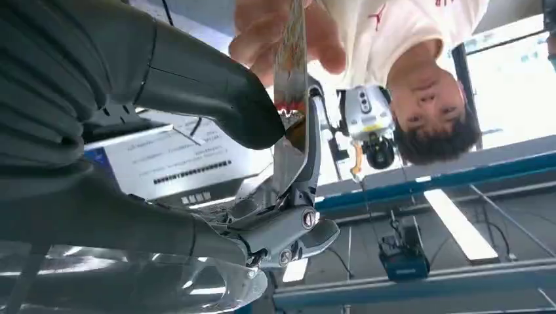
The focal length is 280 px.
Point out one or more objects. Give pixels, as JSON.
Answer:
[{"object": "card", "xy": [290, 78]}]

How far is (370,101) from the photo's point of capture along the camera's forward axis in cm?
180.2
